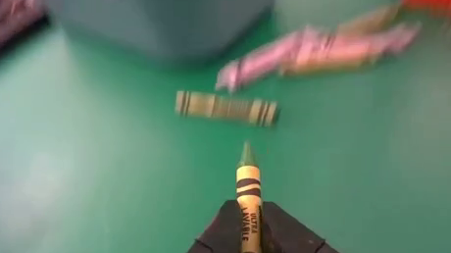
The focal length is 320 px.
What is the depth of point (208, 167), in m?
0.211
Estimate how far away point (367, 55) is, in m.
0.246
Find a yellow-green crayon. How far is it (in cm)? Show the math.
Position in the image: (255, 112)
Edge pixels: (175, 102), (277, 114)
Span in pixels = sqrt((277 - 175)^2 + (114 - 102)^2) = 103 px
Physical span: about 8.1 cm
Distance from the camera = focal length * physical span / span in pixels = 320 * 8.1 / 103 = 25.2 cm
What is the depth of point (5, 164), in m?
0.244
